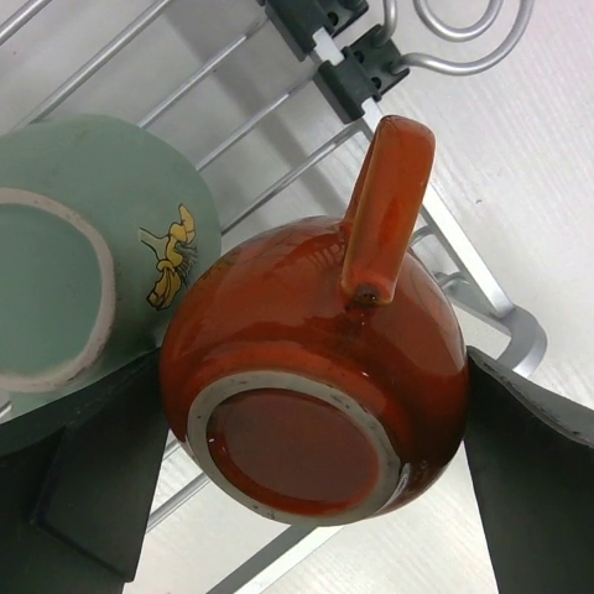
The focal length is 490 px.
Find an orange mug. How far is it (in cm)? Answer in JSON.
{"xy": [317, 374], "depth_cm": 9.5}
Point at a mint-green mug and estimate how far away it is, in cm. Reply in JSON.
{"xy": [79, 229], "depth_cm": 10.6}
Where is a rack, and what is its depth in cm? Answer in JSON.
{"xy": [311, 27], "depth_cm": 14.0}
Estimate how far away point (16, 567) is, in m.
0.07
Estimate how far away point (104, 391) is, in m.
0.11
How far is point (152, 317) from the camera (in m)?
0.13
